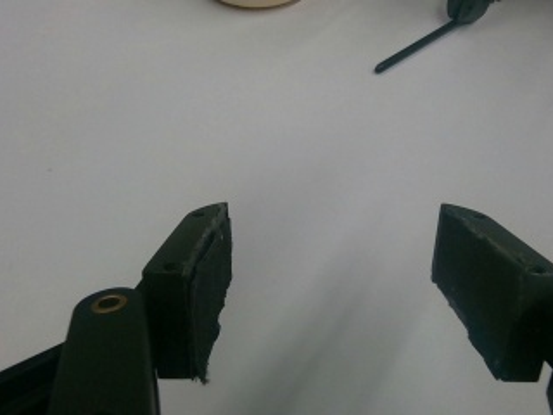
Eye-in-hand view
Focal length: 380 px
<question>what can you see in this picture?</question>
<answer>two dark gripper fingers are held open over a plain pale surface, with a thin dark rod and the edge of a tan object near the top.</answer>
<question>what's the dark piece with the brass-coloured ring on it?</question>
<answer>it looks like part of the gripper's finger linkage.</answer>
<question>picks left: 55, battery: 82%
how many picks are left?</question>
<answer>there are 55 picks left.</answer>
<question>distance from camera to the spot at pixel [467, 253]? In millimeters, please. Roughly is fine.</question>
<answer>84 millimetres, roughly.</answer>
